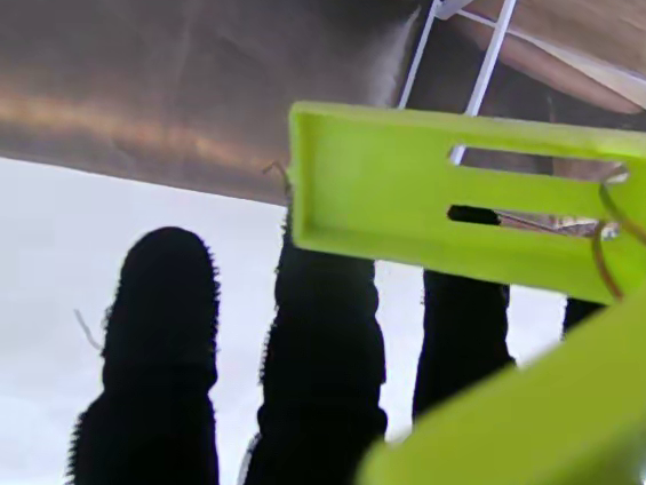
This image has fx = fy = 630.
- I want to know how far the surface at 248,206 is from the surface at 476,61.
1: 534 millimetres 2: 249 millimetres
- 2
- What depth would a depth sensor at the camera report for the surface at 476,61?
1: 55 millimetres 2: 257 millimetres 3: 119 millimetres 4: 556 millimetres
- 4
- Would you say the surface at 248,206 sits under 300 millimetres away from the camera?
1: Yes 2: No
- 2
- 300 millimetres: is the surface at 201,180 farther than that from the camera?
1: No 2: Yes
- 2
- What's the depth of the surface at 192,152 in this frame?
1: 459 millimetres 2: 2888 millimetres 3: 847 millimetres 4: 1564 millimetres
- 1
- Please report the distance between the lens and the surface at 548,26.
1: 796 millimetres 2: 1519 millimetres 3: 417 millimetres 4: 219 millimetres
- 3
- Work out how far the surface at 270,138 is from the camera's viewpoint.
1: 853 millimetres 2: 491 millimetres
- 2
